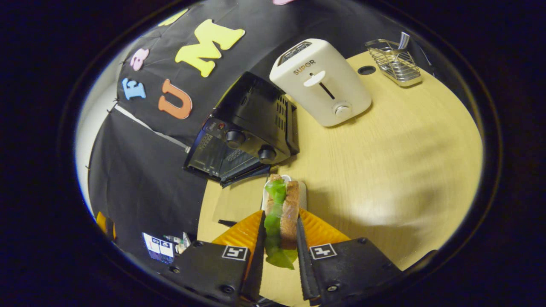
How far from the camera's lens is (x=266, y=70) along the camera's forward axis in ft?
1.516

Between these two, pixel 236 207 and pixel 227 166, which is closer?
pixel 236 207

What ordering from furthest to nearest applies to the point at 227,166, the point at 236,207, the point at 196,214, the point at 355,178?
the point at 196,214 > the point at 227,166 > the point at 236,207 > the point at 355,178

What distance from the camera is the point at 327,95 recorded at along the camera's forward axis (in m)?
0.168

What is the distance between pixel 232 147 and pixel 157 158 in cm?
113.9

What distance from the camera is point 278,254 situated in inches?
3.64

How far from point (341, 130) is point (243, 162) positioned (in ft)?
0.832

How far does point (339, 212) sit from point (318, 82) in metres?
0.198

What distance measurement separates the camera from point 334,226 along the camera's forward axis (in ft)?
0.499

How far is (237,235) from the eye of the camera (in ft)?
0.289

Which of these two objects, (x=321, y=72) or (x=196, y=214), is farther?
(x=196, y=214)

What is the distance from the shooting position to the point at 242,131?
0.676 ft

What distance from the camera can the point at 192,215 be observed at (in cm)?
100.9

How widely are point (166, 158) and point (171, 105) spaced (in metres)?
0.529

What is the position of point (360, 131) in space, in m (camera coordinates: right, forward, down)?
(0.141, 0.189, -0.046)

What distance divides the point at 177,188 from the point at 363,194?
4.091ft

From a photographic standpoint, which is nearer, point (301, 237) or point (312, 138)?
point (301, 237)

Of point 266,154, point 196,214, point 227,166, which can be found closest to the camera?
point 266,154

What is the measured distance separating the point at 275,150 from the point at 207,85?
0.635 m

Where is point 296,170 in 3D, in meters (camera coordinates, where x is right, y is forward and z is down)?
(0.043, 0.263, 0.031)

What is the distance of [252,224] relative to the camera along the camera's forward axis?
108 millimetres

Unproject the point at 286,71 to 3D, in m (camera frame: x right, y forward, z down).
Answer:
(0.016, 0.151, -0.130)

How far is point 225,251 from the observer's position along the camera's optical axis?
0.061 m
